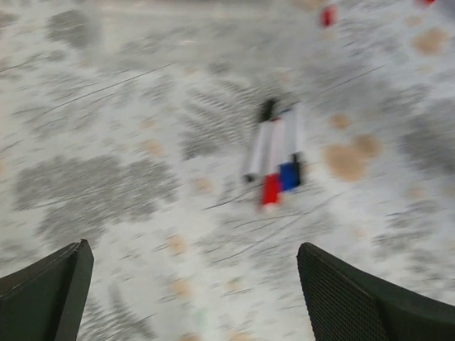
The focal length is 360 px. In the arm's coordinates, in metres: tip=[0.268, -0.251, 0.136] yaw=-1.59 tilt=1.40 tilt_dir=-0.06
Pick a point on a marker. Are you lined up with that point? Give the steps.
Marker: pixel (253, 167)
Going straight down, the gripper lands at: (161, 313)
Error right in the picture ≈ 0.077 m
Error up in the picture ≈ 0.134 m
Picture right, in the arm's axes = (cos(yaw), sin(yaw)) = (cos(-1.59), sin(-1.59)) = (-0.019, -1.000)
Picture up, in the arm's axes = (-sin(yaw), cos(yaw)) = (1.000, -0.019)
Move = error right × picture right + error up × picture up = 0.077 × (-0.019, -1.000) + 0.134 × (1.000, -0.019) = (0.133, -0.080) m
New position = tip + move = (0.268, -0.251) + (0.133, -0.080) = (0.401, -0.331) m
Distance to move = √(0.133² + (-0.080)²) = 0.155 m
Lined up (within 0.02 m)? 0.155 ≥ 0.02, so no
